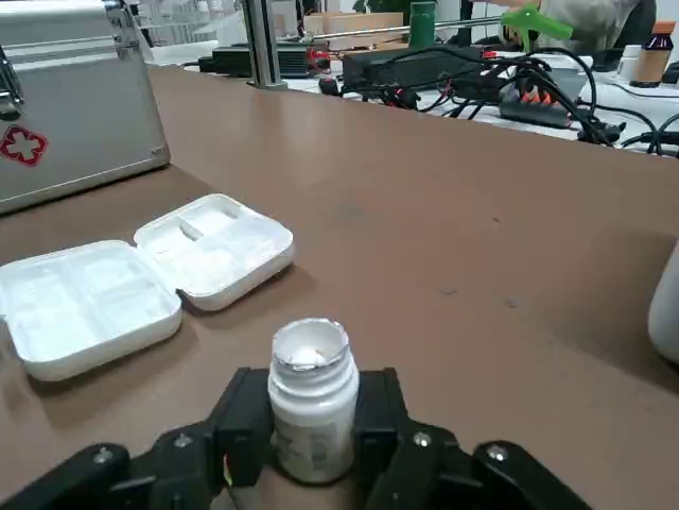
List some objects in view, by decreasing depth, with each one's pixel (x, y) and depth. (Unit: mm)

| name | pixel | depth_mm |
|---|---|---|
| cardboard box | [317, 23] | 1346 |
| green clamp | [525, 19] | 945 |
| black power supply | [234, 61] | 924 |
| green cylinder | [428, 39] | 910 |
| black power supply | [423, 70] | 715 |
| brown bottle | [655, 56] | 691 |
| silver first aid case | [79, 112] | 367 |
| white pill organizer | [70, 312] | 222 |

